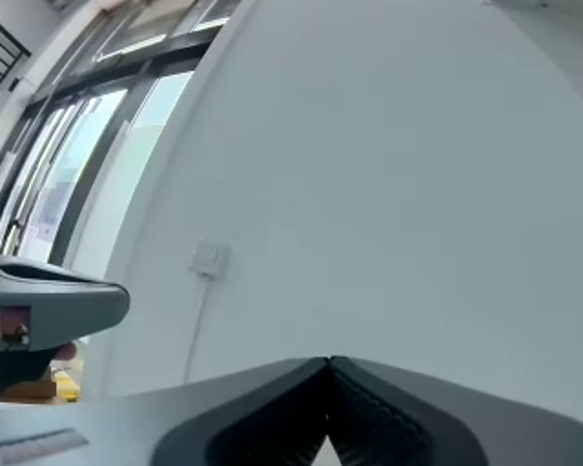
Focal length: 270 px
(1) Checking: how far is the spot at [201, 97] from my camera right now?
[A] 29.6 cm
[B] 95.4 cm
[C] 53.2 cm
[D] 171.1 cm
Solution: B
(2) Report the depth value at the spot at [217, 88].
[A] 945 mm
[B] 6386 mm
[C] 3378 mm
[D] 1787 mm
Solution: A
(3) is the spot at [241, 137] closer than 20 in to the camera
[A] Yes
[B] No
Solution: B
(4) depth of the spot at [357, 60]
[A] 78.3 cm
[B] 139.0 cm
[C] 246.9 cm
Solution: A
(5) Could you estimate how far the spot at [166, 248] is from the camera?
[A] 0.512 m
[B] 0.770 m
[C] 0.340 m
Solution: B
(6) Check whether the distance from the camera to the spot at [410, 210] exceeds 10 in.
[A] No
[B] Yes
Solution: B
